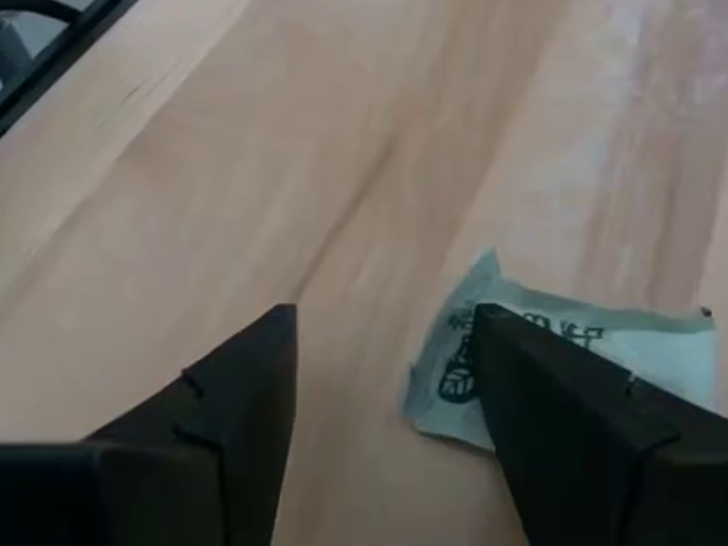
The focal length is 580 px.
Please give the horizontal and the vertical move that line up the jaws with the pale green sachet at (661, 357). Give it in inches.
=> right 1.9 / down 0.1
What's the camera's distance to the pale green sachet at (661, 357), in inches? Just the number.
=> 4.0
